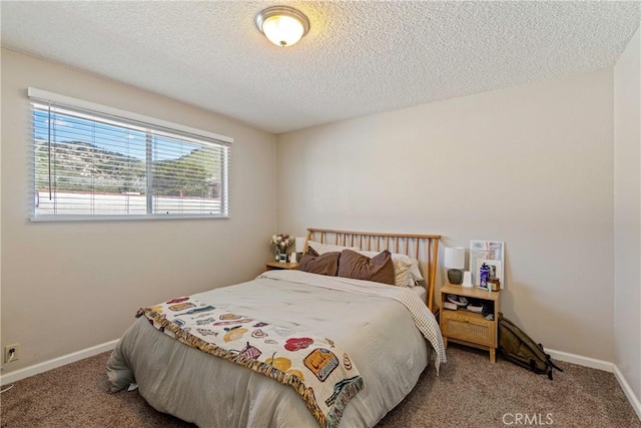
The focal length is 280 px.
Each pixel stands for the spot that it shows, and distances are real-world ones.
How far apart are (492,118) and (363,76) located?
52.6 inches

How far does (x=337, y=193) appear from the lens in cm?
372

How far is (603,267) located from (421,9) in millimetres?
2433

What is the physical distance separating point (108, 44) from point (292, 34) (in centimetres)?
137

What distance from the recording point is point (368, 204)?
3.46 meters

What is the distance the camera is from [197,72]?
2393 mm

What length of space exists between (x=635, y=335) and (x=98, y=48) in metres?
4.20

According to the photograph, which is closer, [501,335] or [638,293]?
[638,293]

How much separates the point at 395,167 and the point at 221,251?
91.6 inches

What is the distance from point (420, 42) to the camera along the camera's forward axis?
195cm

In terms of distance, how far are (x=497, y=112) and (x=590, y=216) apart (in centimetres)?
117

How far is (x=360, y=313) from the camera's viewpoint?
6.48 feet

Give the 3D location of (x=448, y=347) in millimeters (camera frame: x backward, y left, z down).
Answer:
(-2684, -1212, 1264)

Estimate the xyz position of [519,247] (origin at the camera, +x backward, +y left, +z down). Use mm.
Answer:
(-2598, -1826, 304)

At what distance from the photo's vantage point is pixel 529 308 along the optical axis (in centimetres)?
255

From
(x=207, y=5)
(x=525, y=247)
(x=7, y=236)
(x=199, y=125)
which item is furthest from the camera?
(x=199, y=125)

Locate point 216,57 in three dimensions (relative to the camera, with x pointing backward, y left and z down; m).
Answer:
(-2.16, 0.79, -1.19)

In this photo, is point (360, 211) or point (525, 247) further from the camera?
point (360, 211)

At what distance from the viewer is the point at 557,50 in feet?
6.66

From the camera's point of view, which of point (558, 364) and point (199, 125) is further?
point (199, 125)

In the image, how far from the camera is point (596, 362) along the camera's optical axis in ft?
7.54

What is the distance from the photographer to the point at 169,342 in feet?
5.70

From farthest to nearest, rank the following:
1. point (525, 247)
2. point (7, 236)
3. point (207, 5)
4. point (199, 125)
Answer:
1. point (199, 125)
2. point (525, 247)
3. point (7, 236)
4. point (207, 5)
